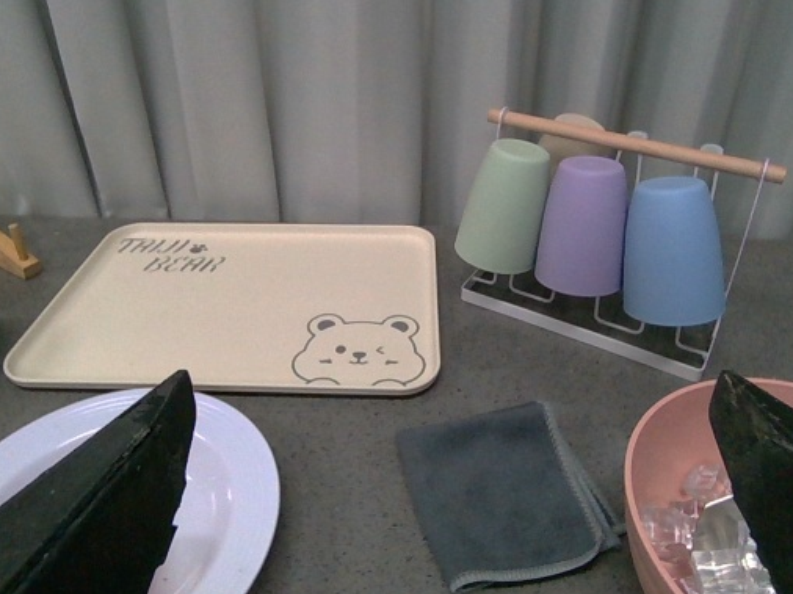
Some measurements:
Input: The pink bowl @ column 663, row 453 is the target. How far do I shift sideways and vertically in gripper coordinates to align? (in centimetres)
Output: The gripper should go 16.4 centimetres to the right and 23.7 centimetres down.
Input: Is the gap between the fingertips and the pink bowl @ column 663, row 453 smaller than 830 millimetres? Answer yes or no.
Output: yes
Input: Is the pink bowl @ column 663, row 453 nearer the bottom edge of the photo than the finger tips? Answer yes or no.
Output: Yes.
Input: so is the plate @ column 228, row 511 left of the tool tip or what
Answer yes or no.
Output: yes
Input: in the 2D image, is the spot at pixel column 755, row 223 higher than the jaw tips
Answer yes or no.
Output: Yes.
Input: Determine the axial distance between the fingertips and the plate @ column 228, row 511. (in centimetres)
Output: 18.6 centimetres more.
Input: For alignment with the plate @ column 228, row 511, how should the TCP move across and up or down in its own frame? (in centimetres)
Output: To line the gripper up with the plate @ column 228, row 511 in its own frame, it should move 11.2 centimetres to the left and 28.1 centimetres down.
